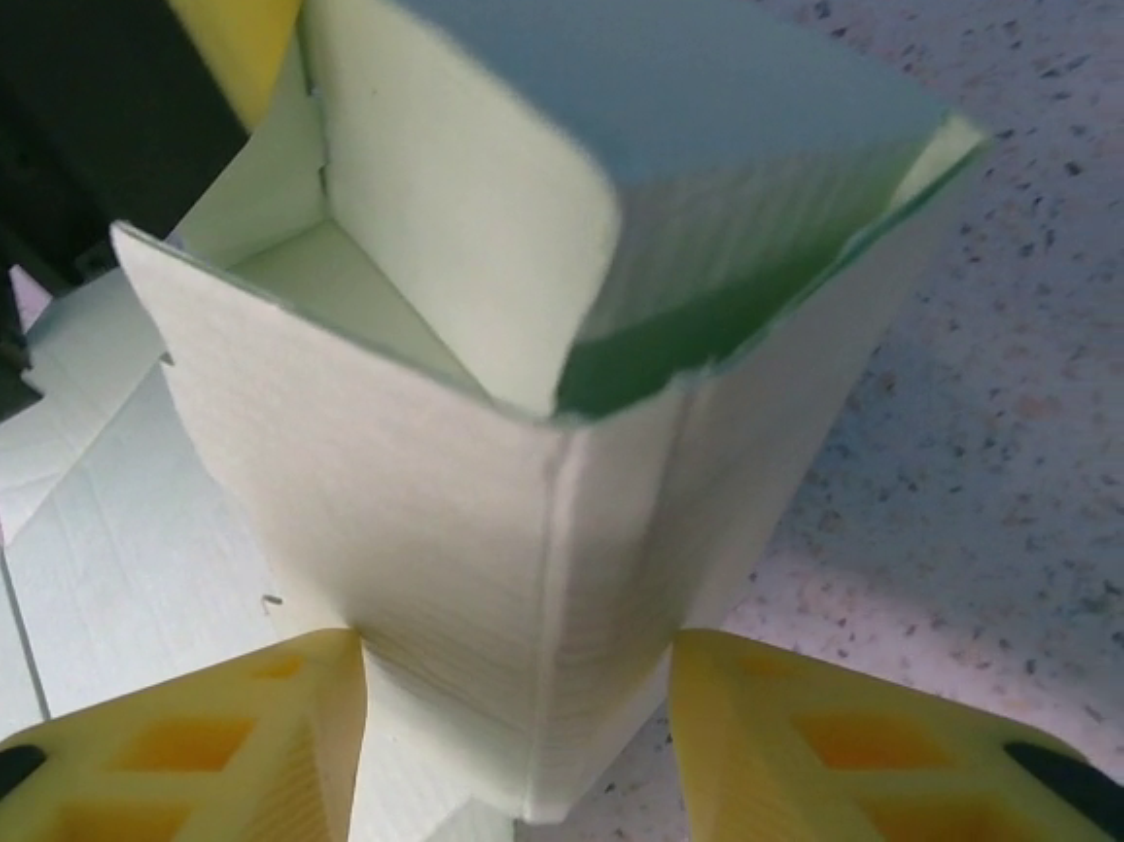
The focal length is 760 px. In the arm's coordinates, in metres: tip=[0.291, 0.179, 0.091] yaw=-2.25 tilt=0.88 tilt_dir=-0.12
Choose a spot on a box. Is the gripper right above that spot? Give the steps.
Box: at (561, 553)
Going straight down, the gripper lands at: (515, 665)
Error right in the image ≈ 0.020 m
Error up in the image ≈ 0.012 m
Image right, in the arm's axes = (cos(yaw), sin(yaw)) = (cos(-2.25), sin(-2.25)) = (-0.628, -0.778)
Image up, in the arm's axes = (-sin(yaw), cos(yaw)) = (0.778, -0.628)
Move = error right × image right + error up × image up = 0.020 × (-0.628, -0.778) + 0.012 × (0.778, -0.628) = (-0.003, -0.023) m
Target = tip + move = (0.291, 0.179) + (-0.003, -0.023) = (0.288, 0.156) m
Length of the move = √((-0.003)² + (-0.023)²) = 0.023 m
Lined up (within 0.02 m)? 0.023 ≥ 0.02, so no
